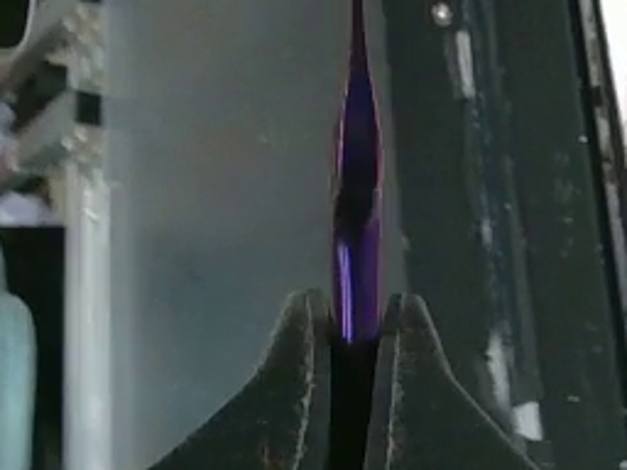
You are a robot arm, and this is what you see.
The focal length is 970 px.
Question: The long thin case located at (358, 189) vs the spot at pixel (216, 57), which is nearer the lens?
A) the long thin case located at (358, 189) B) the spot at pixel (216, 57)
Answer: A

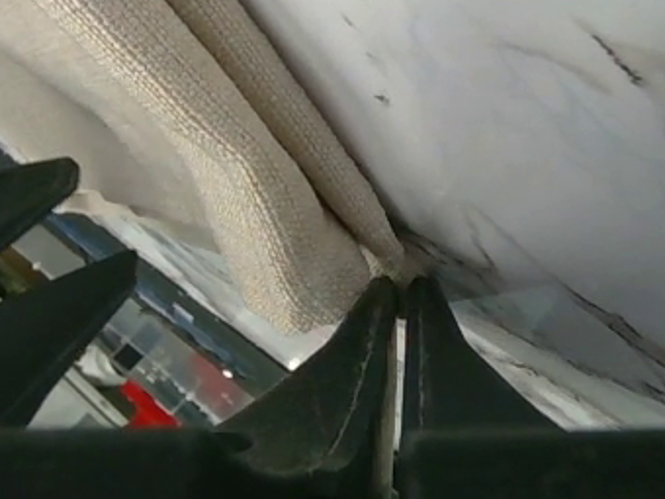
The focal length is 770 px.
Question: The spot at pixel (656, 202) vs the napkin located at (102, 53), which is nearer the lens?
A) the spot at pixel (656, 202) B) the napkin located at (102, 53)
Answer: A

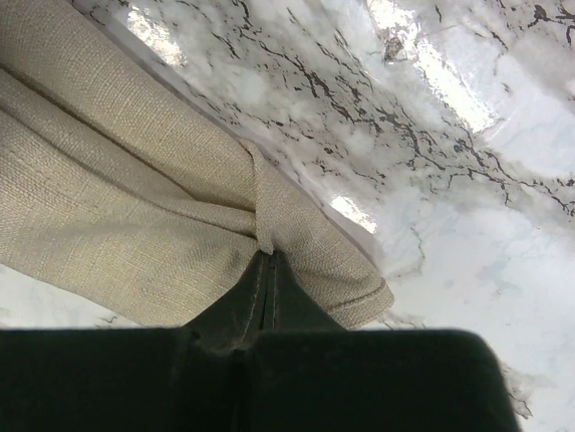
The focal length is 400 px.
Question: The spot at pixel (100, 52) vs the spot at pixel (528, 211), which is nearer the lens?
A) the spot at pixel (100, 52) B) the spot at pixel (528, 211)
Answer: A

